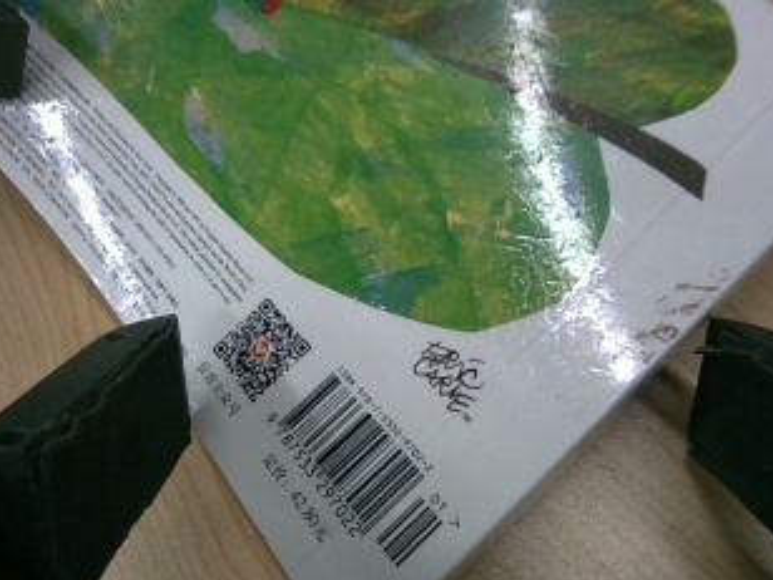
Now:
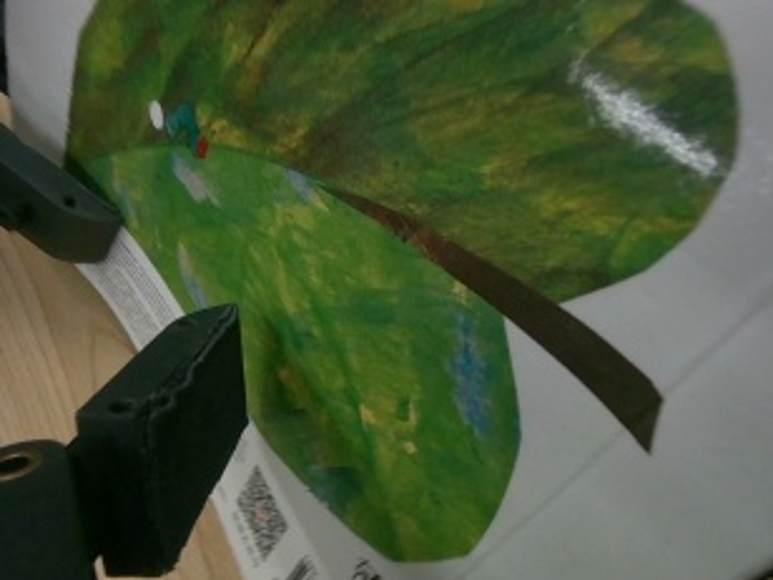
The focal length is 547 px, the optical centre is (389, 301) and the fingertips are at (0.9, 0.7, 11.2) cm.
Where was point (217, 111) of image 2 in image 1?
out of view
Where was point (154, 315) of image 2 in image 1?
[102, 165]
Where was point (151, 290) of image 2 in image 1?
[110, 137]
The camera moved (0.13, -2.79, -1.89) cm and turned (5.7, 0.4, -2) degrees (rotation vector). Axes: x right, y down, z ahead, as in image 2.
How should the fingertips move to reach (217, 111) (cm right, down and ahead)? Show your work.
Match in image 1: out of view, so can't triangulate
Depth ≈ 10.2 cm
Right of the camera = (x - centre x) · depth / focal length = (217 - 389) · 10.2 / 547 = -3.2 cm
Down from the camera = (y - centre y) · depth / focal length = (111 - 301) · 10.2 / 547 = -3.5 cm
From the fingertips = (right, down, depth) - fingertips = (-3.2, -3.5, 10.2) - (0.9, 0.7, 11.2) = (-4.1, -4.2, -1.0) cm
Would closing now pinch that exact spot? no
